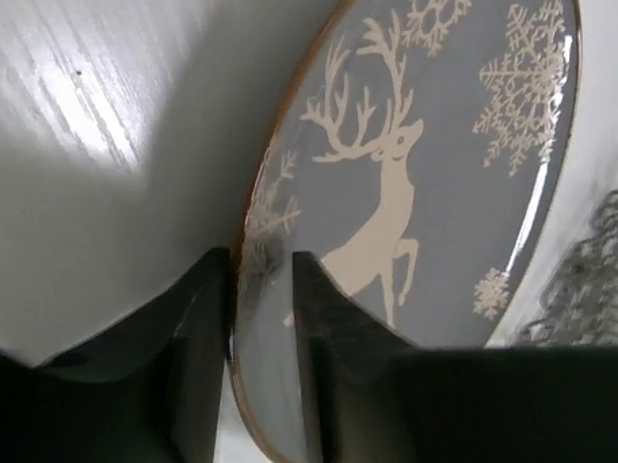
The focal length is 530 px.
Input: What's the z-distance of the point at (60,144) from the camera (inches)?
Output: 4.3 inches
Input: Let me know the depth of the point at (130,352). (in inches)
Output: 3.0 inches
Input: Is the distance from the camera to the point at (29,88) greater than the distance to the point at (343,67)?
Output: No
